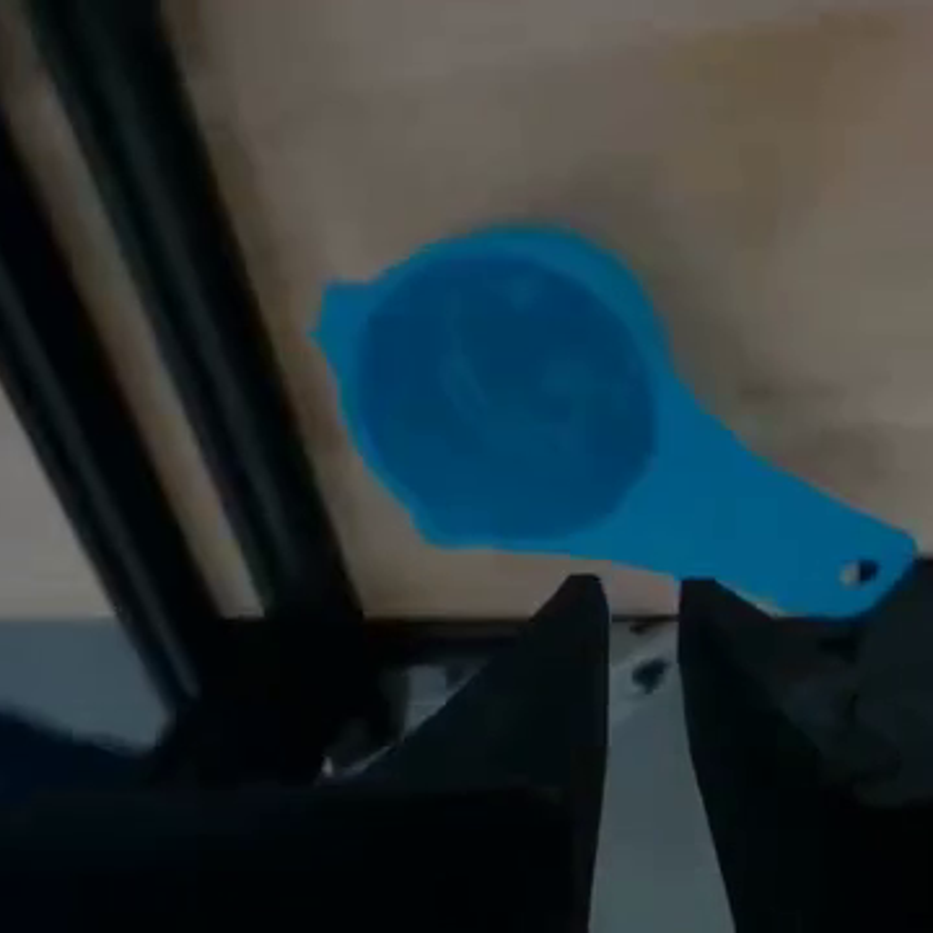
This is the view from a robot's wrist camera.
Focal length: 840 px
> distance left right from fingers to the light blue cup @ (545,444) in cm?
1.7 cm to the left, approximately.
